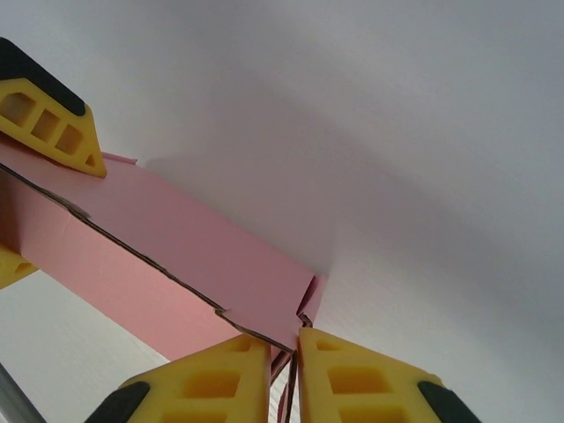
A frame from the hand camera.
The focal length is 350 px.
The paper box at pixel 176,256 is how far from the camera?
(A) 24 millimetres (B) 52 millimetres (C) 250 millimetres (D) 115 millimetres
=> (D)
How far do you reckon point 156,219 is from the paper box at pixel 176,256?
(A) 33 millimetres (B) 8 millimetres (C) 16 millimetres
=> (A)
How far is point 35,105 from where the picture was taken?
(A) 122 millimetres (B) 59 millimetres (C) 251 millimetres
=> (A)
